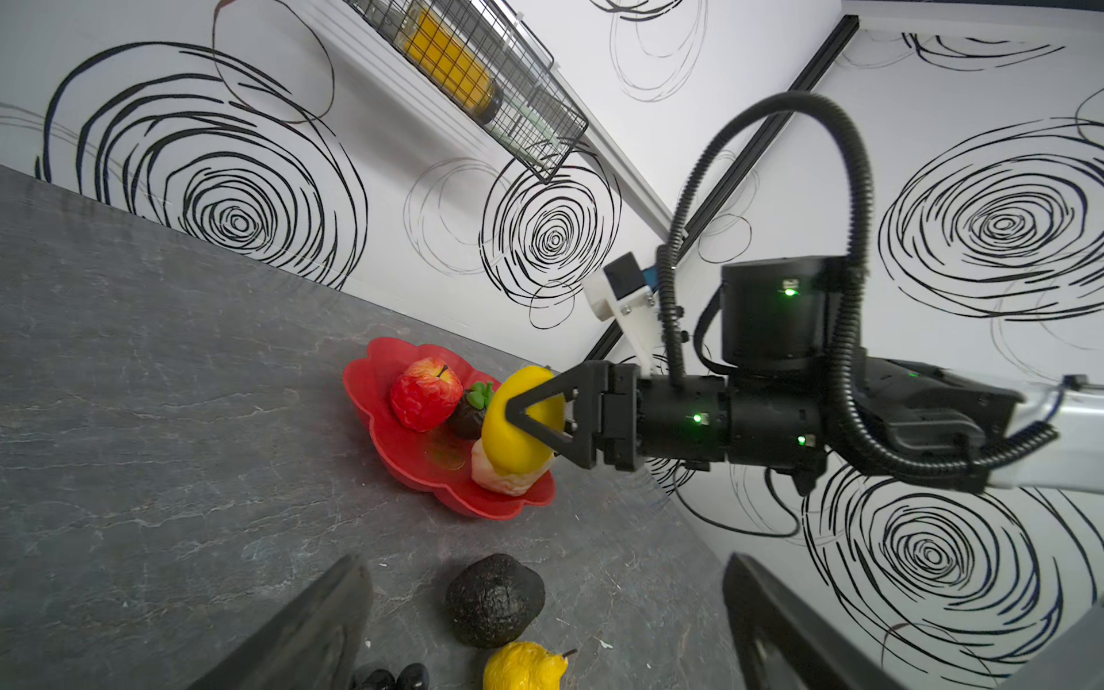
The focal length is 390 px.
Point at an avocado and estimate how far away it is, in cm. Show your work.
Pixel: (496, 595)
Edge pixels: (462, 571), (523, 631)
Span in pixels = sqrt((523 - 462)^2 + (631 - 571)^2) = 86 px
Actual span ≈ 5.8 cm
Depth = focal length * actual span / span in pixels = 390 * 5.8 / 86 = 26.3 cm
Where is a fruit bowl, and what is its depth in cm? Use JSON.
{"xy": [427, 461], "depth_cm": 41.1}
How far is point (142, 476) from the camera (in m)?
0.241
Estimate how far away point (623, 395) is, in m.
0.247
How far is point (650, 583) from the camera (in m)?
0.499
